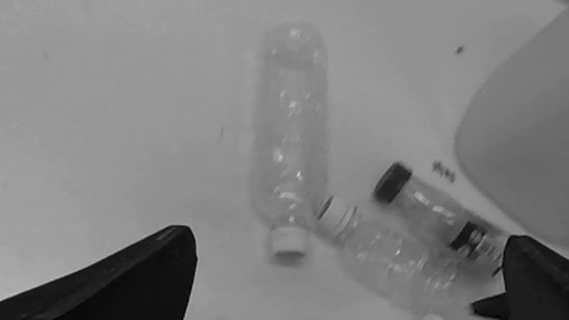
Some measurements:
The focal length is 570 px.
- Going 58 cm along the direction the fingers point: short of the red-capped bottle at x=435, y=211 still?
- no
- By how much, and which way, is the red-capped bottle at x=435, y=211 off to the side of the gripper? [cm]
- right 6.6 cm
